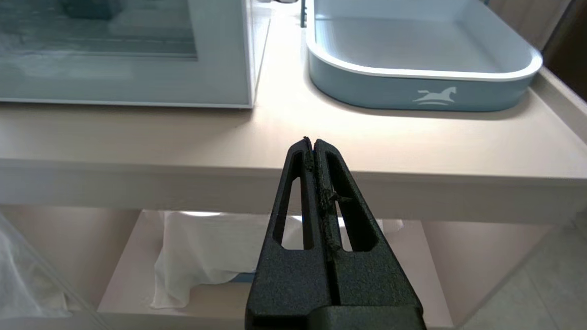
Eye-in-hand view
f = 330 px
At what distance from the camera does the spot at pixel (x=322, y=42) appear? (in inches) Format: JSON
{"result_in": 24.4}

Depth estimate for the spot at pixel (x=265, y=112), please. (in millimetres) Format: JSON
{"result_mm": 459}

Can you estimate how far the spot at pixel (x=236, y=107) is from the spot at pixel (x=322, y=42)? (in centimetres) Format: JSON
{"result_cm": 27.1}

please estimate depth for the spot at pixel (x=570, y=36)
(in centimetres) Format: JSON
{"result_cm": 205.8}

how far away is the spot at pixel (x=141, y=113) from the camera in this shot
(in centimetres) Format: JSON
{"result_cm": 44.4}

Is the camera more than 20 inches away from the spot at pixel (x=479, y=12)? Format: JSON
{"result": true}

